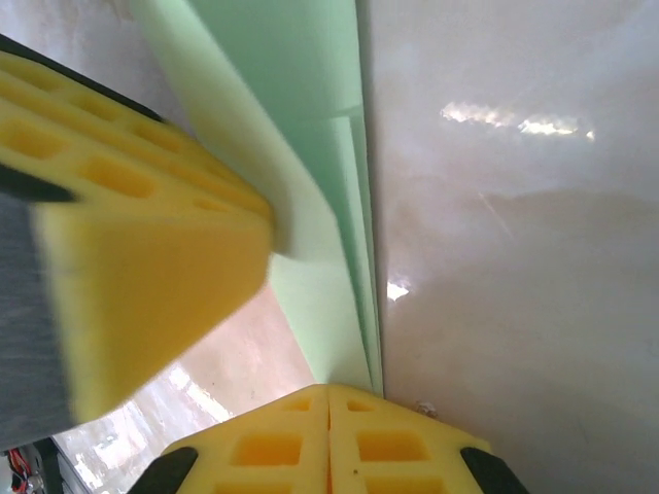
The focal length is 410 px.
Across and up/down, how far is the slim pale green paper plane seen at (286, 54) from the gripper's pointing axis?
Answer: left: 0.9 cm and up: 7.3 cm
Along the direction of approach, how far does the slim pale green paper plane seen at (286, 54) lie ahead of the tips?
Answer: 1.8 cm
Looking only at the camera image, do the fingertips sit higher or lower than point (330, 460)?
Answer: higher
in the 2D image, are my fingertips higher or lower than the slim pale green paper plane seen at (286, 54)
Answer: lower
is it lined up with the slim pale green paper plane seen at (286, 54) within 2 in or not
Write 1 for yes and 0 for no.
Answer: 0
